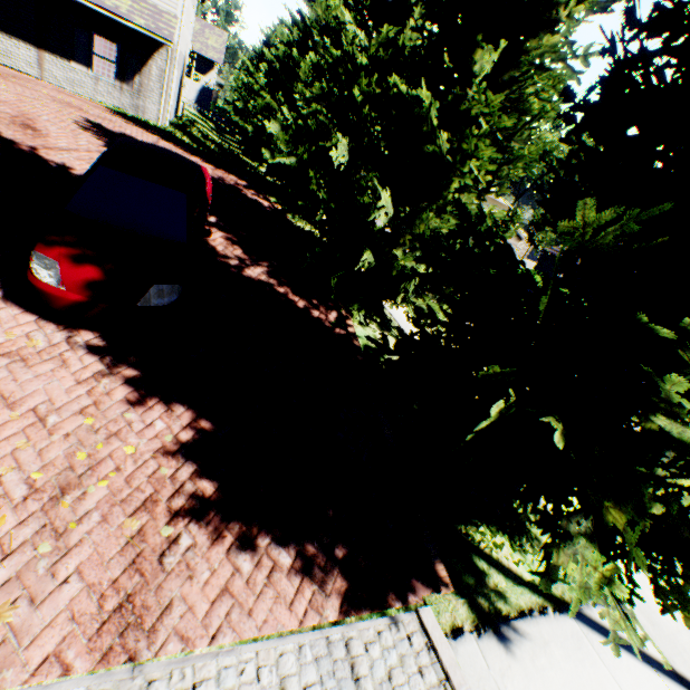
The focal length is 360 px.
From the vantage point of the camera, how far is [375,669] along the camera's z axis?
11.2 ft

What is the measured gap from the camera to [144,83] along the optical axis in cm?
1632

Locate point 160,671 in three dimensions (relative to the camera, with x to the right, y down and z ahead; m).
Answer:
(-1.47, 2.59, 2.84)

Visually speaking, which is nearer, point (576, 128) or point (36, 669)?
point (36, 669)

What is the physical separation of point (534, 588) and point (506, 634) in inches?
38.0

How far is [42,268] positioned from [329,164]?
10344 mm

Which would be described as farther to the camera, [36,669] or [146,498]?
[146,498]

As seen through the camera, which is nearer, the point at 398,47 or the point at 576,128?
the point at 576,128

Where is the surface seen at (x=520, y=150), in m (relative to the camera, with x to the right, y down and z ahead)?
(3.76, -4.18, 7.65)

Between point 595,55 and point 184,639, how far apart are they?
33.0 feet

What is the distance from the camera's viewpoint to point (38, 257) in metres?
4.40

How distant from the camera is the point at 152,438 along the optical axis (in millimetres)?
4186

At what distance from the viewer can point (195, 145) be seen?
16.6m

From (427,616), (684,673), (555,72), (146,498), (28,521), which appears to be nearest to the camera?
(28,521)

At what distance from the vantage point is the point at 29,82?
13.6 meters

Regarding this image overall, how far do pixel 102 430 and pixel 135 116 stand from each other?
19.0m

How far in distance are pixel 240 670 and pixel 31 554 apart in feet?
6.64

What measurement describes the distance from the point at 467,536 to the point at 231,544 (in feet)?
10.7

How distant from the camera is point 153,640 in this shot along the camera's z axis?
2.97 meters

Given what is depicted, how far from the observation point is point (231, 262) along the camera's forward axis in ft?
25.3

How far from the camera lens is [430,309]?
497 centimetres

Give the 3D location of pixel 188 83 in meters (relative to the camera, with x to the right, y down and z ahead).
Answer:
(-22.97, -38.36, 51.60)

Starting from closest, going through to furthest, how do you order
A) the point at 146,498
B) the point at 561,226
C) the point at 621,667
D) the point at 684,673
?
1. the point at 561,226
2. the point at 146,498
3. the point at 621,667
4. the point at 684,673
